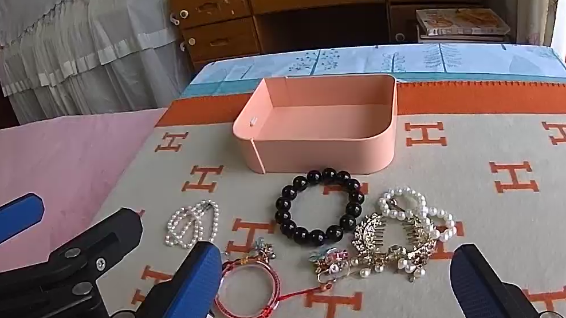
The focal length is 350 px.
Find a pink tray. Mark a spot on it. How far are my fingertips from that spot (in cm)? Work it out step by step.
Where the fingertips would meet: at (337, 257), depth ≈ 12.9 cm
Pink tray: at (298, 124), depth ≈ 44.7 cm
Ahead = object depth - fingertip depth = 44.7 - 12.9 = 31.8 cm
Right of the fingertips ≈ -4.8 cm
Down from the fingertips ≈ -8.3 cm
Distance = √(ahead² + right² + down²) = √(31.8² + (-4.8)² + (-8.3)²) = 33.2 cm
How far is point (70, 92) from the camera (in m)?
1.391
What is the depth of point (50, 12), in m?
1.231
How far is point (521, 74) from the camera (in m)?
0.469
